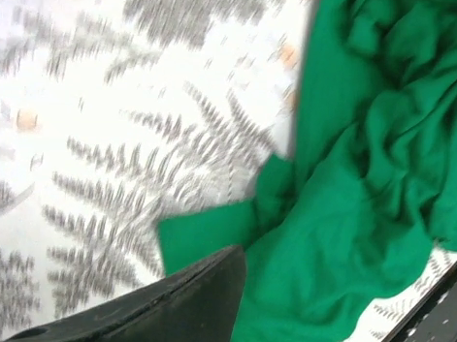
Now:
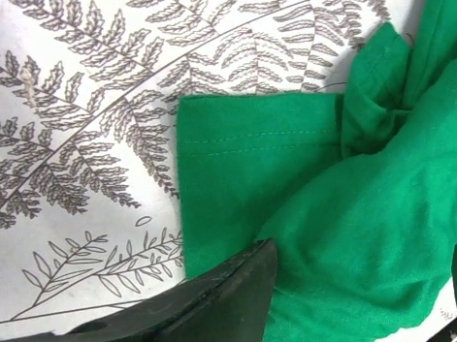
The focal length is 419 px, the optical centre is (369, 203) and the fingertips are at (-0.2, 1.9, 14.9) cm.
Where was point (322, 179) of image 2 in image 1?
[250, 250]
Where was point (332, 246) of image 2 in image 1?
[265, 288]
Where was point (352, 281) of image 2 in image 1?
[285, 310]
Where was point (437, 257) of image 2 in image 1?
[337, 284]
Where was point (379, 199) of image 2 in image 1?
[287, 252]
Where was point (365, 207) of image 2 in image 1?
[278, 259]
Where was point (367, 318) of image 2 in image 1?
[302, 333]
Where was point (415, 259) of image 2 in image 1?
[324, 287]
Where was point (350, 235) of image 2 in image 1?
[274, 279]
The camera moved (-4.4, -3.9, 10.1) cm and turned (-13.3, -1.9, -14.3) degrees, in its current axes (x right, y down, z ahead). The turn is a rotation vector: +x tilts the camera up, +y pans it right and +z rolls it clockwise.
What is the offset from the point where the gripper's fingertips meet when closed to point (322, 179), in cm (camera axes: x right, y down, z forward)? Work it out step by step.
Same point in image 1: (250, 250)
Lens distortion: small
With the camera's turn undone = (250, 250) rotated by (13.3, 1.9, 14.3) degrees = (268, 124)
Parallax in y = 124 - 179 = -55 px
Pixels from centre = 124 - 203 = -79 px
Depth = (focal length * move down - pixels from centre * move ahead) / parallax = (419 * (-3.9) - (-79) * 10.1) / (-55) = (-1634.1 - (-797.9)) / (-55) = -836.2 / (-55) = 15.2 cm
Right of the camera = (x - centre x) * depth / focal length = (322 - 369) * 15.2 / 419 = -1.7 cm
Down from the camera = (y - centre y) * depth / focal length = (179 - 203) * 15.2 / 419 = -0.9 cm
From the fingertips = (right, down, depth) - fingertips = (-1.7, -0.9, 15.2) - (-0.2, 1.9, 14.9) = (-1.5, -2.8, 0.3) cm
Is that point where the fingertips would close? no
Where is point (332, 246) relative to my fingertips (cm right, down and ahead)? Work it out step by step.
Same point in image 1: (265, 288)
Lens distortion: small
With the camera's turn undone = (265, 288) rotated by (13.3, 1.9, 14.3) degrees = (275, 164)
Parallax in y = 164 - 246 = -82 px
Pixels from centre = 164 - 203 = -39 px
Depth = (focal length * move down - pixels from centre * move ahead) / parallax = (419 * (-3.9) - (-39) * 10.1) / (-82) = (-1634.1 - (-393.9)) / (-82) = -1240.2 / (-82) = 15.1 cm
Right of the camera = (x - centre x) * depth / focal length = (332 - 369) * 15.1 / 419 = -1.3 cm
Down from the camera = (y - centre y) * depth / focal length = (246 - 203) * 15.1 / 419 = 1.5 cm
From the fingertips = (right, down, depth) - fingertips = (-1.3, 1.5, 15.1) - (-0.2, 1.9, 14.9) = (-1.1, -0.4, 0.2) cm
Is that point where the fingertips would close? yes
